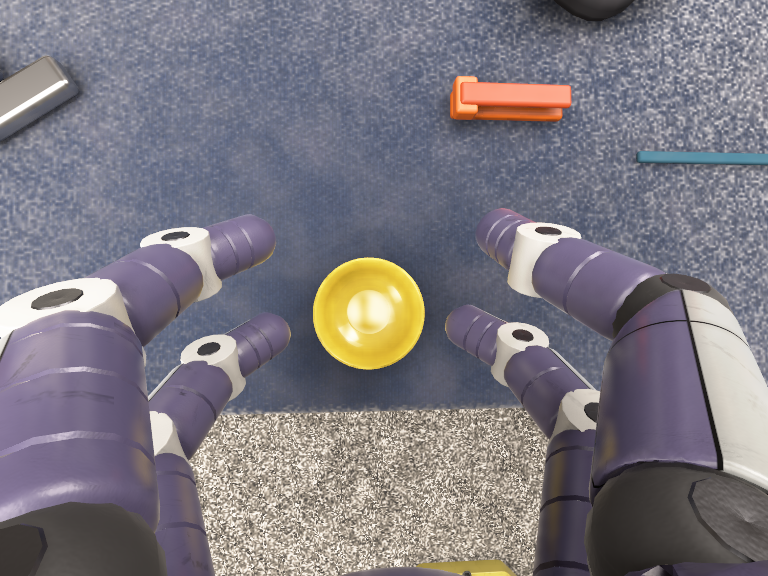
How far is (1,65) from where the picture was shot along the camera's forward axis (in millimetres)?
278

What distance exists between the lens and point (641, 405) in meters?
0.07

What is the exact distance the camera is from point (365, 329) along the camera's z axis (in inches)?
11.11

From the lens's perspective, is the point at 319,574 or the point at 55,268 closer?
the point at 55,268

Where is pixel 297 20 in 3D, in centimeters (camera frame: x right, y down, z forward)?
(-7.1, -22.1, 29.4)

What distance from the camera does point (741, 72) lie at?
12.46 inches

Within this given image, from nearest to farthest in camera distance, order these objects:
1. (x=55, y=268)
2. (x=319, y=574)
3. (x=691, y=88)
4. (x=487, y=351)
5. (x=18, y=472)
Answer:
(x=18, y=472) < (x=487, y=351) < (x=55, y=268) < (x=691, y=88) < (x=319, y=574)

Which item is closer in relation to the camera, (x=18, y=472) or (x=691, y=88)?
(x=18, y=472)

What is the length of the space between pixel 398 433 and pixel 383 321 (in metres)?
0.82

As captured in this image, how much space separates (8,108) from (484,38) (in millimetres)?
375

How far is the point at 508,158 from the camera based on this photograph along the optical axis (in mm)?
301

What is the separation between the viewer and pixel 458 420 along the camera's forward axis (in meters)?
1.01

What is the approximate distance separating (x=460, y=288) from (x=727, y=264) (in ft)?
0.78

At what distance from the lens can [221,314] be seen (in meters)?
0.28

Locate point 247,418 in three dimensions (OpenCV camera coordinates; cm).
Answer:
(-37.6, 35.9, 97.9)

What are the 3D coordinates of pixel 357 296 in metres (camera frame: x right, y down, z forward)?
(-0.021, 0.007, 0.283)

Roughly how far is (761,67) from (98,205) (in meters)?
0.58

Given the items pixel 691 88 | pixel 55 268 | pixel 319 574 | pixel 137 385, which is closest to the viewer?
pixel 137 385

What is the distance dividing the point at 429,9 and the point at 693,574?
1.226ft

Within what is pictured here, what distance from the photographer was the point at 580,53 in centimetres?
30.8

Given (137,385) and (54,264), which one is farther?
(54,264)

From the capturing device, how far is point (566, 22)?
0.31 meters

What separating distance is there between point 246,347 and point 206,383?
1.16 inches
